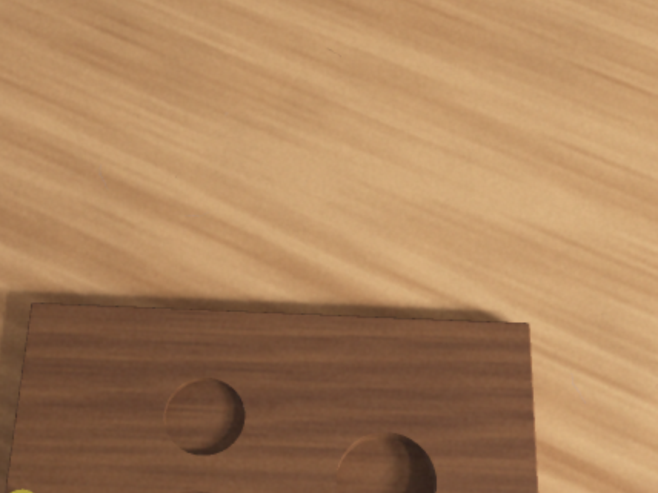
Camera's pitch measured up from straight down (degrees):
26
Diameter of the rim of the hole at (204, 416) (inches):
1.0
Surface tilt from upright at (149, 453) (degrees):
90
